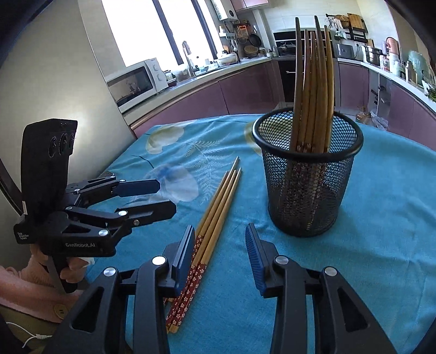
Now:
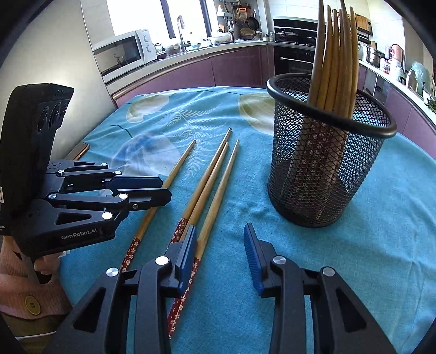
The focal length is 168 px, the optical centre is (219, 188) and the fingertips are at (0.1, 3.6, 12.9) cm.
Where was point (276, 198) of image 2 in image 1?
[273, 214]
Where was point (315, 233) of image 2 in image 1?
[307, 241]
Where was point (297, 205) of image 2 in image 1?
[290, 219]
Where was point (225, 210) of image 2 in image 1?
[233, 227]
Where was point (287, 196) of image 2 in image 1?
[281, 212]
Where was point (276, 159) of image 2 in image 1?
[270, 184]
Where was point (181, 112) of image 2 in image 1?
[195, 143]
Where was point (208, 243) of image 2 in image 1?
[215, 251]
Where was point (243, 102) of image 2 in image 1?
[248, 130]
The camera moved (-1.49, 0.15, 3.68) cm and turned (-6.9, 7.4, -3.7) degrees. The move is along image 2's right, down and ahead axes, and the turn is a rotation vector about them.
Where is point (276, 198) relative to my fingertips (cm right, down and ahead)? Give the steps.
Same point in image 1: (273, 214)
Lens distortion: small
With the camera's turn undone = (273, 214) rotated by (6.9, -7.4, 3.7) degrees = (248, 196)
Disparity in x = 248 - 276 = -28 px
Pixels from centre = 248 - 219 = 29 px
Depth = (focal length · move right - pixels from centre · move ahead) / disparity = (168 · (-1.49) - 29 · 3.68) / (-28) = (-250.32 - 106.72) / (-28) = -357.04 / (-28) = 12.8 cm
Right of the camera ≈ 4.6 cm
Down from the camera ≈ 0.8 cm
Offset = (right, down, depth) - fingertips = (4.6, 0.8, 12.8) - (0.1, 3.6, 12.9) = (4.5, -2.8, -0.1) cm
Between the fingers? no
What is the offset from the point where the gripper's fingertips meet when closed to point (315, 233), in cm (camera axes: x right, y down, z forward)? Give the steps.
Same point in image 1: (307, 241)
Lens distortion: noticeable, but triangulation still works here
With the camera's turn undone = (307, 241) rotated by (6.9, -7.4, 3.7) degrees = (276, 222)
Disparity in x = 276 - 315 = -39 px
Pixels from centre = 276 - 219 = 57 px
Depth = (focal length · move right - pixels from centre · move ahead) / disparity = (168 · (-1.49) - 57 · 3.68) / (-39) = (-250.32 - 209.76) / (-39) = -460.08 / (-39) = 11.8 cm
Right of the camera ≈ 7.9 cm
Down from the camera ≈ 3.7 cm
Offset = (right, down, depth) - fingertips = (7.9, 3.7, 11.8) - (0.1, 3.6, 12.9) = (7.8, 0.1, -1.1) cm
Between the fingers? no
